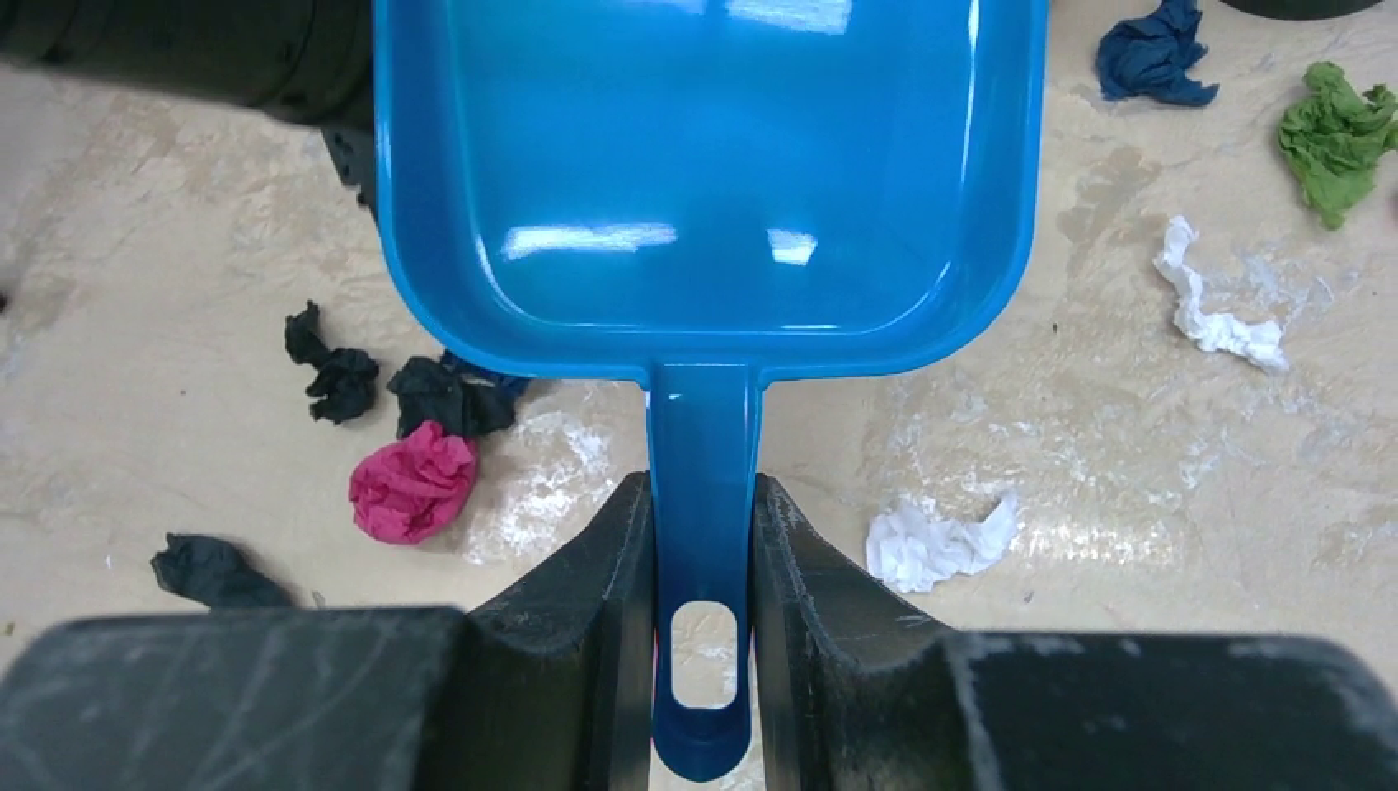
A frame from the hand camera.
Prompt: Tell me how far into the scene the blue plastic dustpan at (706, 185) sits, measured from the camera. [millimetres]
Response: Approximately 136 millimetres

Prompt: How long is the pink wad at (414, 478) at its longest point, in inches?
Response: Approximately 3 inches

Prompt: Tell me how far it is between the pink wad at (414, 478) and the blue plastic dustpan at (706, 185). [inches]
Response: Approximately 11 inches

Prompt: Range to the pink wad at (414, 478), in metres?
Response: Approximately 0.35 metres

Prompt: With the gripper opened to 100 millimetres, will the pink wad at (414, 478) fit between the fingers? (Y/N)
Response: Y

